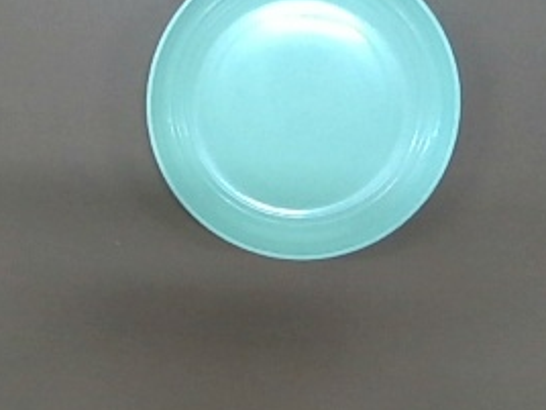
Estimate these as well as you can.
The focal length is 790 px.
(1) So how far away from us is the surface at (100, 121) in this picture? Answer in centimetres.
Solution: 52.0 centimetres
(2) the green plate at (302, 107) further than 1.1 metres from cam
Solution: no
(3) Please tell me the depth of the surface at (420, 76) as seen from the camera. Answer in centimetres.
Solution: 50.6 centimetres
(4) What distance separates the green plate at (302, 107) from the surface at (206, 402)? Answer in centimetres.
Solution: 21.8 centimetres
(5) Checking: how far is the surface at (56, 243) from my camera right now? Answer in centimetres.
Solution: 53.6 centimetres
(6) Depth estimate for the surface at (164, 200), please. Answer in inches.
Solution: 20.9 inches
